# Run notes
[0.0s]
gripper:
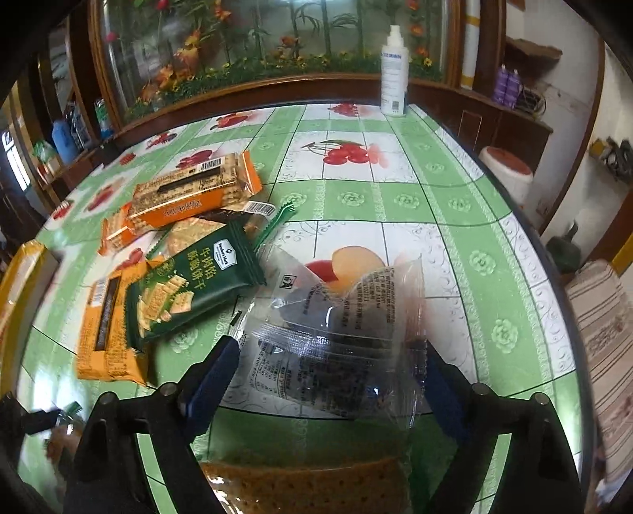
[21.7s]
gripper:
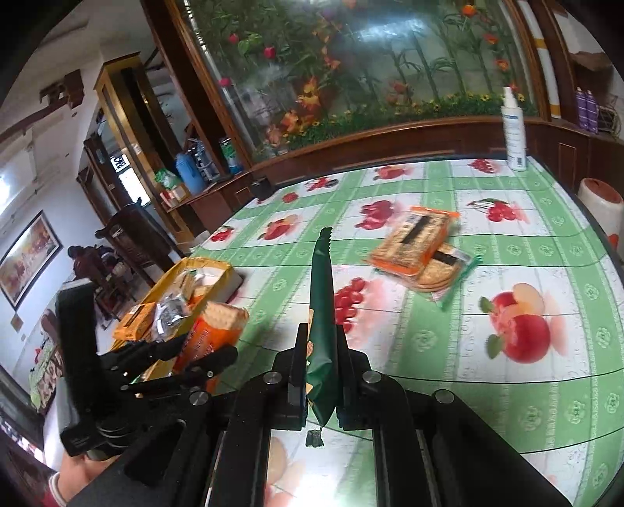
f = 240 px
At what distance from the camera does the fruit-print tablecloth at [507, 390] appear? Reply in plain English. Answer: The range from the camera to the fruit-print tablecloth at [507, 390] is 12.4 cm.
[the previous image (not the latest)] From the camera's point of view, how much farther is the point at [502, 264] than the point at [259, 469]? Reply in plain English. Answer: Relative to the camera, the point at [502, 264] is deeper than the point at [259, 469] by 7.3 cm.
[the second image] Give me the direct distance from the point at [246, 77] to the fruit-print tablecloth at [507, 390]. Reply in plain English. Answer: The fruit-print tablecloth at [507, 390] lies at a distance from the point at [246, 77] of about 165.4 cm.
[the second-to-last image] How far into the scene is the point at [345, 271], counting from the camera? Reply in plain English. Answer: The z-distance from the camera to the point at [345, 271] is 15.3 cm.
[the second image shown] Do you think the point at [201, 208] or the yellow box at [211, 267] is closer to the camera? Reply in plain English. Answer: Comparing the point at [201, 208] with the yellow box at [211, 267], the nearer to the camera is the yellow box at [211, 267].
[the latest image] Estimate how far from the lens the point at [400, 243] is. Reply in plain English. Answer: The point at [400, 243] is at a depth of 24.7 cm.
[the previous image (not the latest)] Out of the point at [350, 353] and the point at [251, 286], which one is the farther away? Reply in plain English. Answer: Ranking the point at [350, 353] and the point at [251, 286] by depth, the farther comes out as the point at [251, 286].
